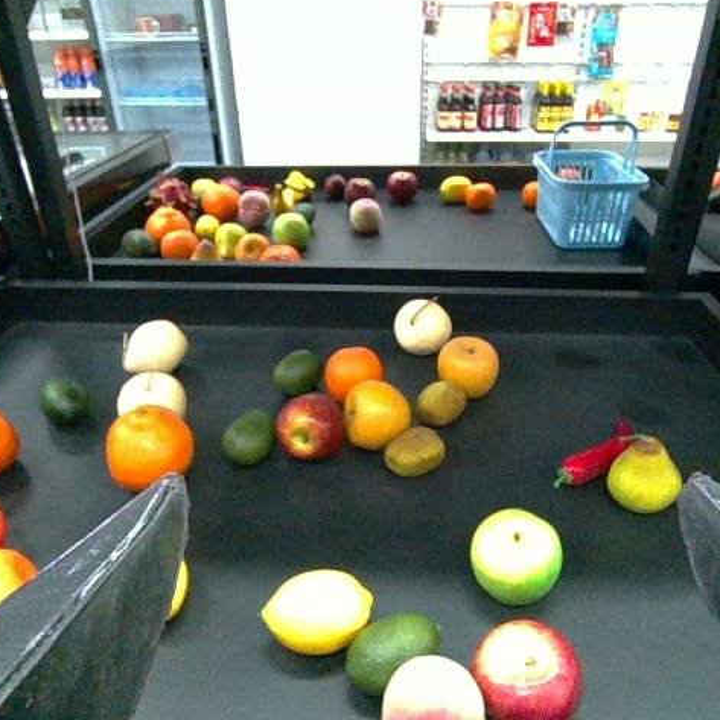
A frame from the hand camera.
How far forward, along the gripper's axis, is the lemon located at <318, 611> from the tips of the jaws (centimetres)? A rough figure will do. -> Roughly 26 cm
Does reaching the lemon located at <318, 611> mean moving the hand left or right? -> Left
